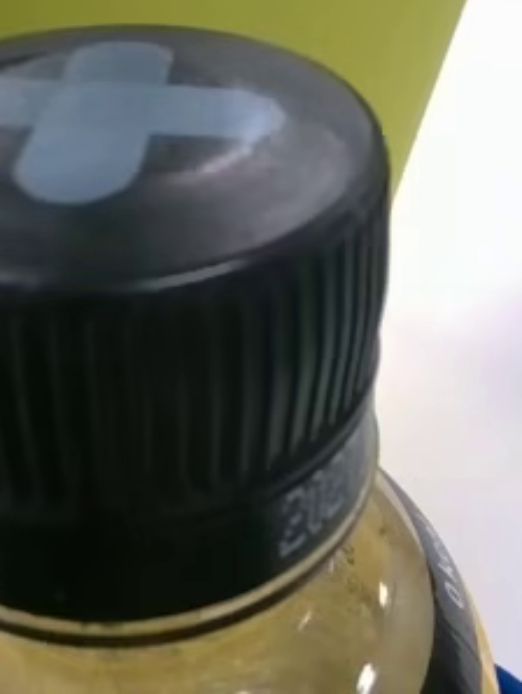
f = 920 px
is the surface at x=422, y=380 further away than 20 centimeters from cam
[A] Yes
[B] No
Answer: [A] Yes
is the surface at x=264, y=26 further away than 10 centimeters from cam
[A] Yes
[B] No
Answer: [A] Yes
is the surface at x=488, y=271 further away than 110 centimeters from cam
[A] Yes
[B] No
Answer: [B] No
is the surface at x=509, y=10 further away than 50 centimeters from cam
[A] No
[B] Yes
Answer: [B] Yes
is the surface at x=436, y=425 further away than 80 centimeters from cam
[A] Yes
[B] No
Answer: [B] No
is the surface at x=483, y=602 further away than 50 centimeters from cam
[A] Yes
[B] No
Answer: [B] No
